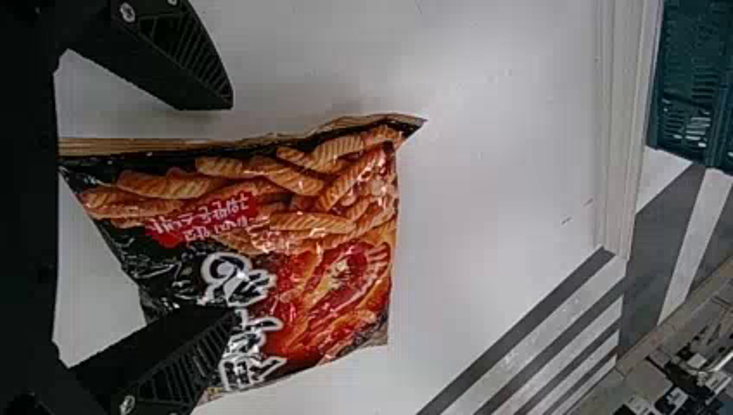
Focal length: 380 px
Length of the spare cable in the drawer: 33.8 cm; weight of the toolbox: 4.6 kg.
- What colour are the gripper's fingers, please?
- They are black.
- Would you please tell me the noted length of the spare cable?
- It is 33.8 cm.
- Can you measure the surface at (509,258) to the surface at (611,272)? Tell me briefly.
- Around 320.4 centimetres.
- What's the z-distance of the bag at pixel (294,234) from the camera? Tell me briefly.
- Approximately 20.2 centimetres.
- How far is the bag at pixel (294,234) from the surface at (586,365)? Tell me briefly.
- They're about 521.1 centimetres apart.
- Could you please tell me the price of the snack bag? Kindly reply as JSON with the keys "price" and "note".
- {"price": null, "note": "I'm sorry, the price can't be told from this photo."}
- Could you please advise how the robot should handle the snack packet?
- Grip it gently to avoid crushing the contents.
